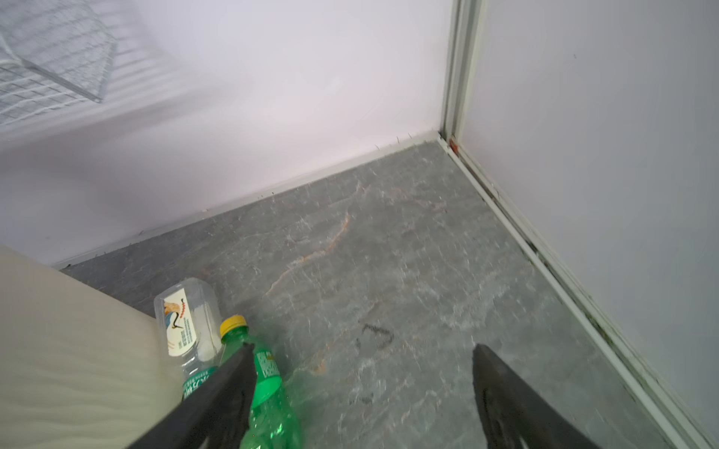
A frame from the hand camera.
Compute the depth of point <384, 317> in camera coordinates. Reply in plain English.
Measured from the camera, point <384, 317> is 33.5 cm away.

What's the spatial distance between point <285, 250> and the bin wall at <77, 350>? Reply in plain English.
The bin wall at <77, 350> lies at a distance from point <285, 250> of about 23.9 cm.

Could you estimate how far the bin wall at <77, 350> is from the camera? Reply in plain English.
The bin wall at <77, 350> appears at a camera distance of 21.7 cm.

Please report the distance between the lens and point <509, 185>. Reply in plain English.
Point <509, 185> is at a depth of 40.5 cm.

